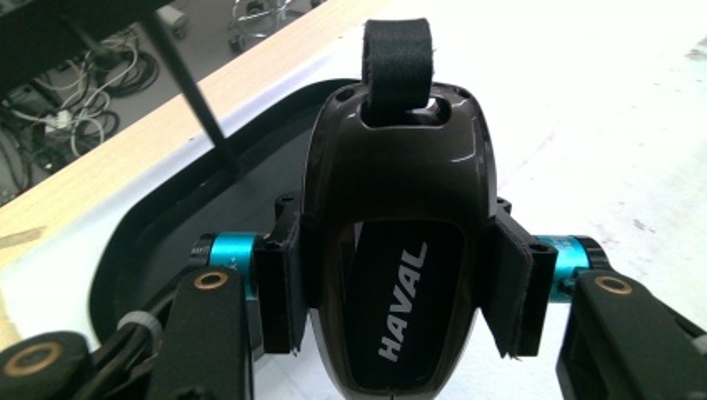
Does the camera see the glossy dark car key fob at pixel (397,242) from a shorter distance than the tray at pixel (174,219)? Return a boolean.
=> True
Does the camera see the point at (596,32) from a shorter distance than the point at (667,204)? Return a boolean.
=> False
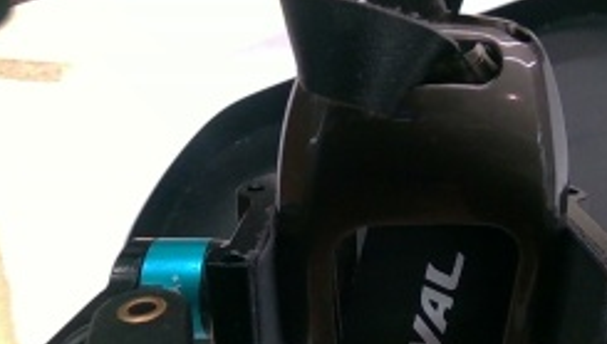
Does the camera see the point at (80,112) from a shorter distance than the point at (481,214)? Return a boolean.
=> False
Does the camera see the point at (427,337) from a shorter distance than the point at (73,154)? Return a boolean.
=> True
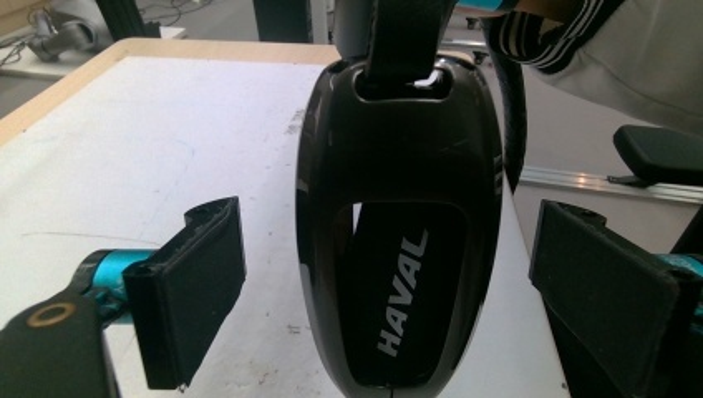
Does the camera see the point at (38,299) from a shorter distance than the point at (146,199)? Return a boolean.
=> True
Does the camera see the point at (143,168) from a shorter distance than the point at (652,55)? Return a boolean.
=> False
